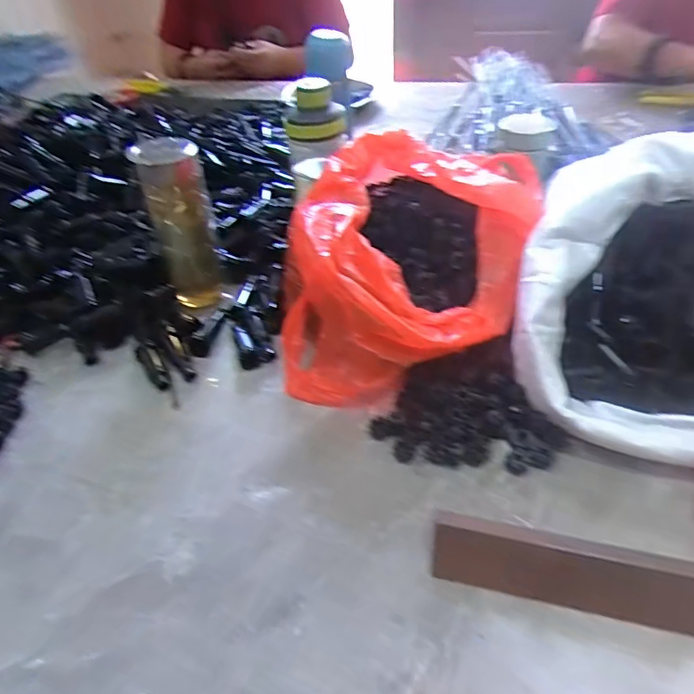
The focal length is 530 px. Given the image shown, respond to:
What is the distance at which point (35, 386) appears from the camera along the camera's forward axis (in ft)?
1.715

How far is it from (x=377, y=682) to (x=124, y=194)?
74.8cm

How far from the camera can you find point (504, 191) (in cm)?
52.4

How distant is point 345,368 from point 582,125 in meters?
0.685

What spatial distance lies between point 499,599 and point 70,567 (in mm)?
308

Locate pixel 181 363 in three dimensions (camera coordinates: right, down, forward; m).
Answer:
(-0.164, 0.016, 0.526)

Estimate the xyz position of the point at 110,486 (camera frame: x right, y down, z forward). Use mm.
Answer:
(-200, 117, 449)

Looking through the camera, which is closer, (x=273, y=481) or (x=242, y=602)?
(x=242, y=602)

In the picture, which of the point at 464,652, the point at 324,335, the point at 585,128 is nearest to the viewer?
the point at 464,652

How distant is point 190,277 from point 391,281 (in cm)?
24.7

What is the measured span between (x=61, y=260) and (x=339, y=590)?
0.513m

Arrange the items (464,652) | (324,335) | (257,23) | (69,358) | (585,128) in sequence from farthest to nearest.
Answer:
1. (257,23)
2. (585,128)
3. (69,358)
4. (324,335)
5. (464,652)

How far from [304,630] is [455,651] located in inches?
3.83

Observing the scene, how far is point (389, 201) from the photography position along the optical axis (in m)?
0.590

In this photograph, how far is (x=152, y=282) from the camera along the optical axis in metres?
0.586

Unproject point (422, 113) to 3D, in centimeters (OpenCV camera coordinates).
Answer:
(14.6, -45.3, 102.8)

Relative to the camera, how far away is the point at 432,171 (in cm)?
56.4

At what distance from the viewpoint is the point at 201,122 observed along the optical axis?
0.907m

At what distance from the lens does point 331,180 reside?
1.714ft

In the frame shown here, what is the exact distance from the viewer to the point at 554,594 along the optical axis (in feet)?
1.148

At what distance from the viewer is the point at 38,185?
70.0 centimetres

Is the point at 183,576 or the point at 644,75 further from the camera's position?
the point at 644,75

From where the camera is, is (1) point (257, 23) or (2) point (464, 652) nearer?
(2) point (464, 652)
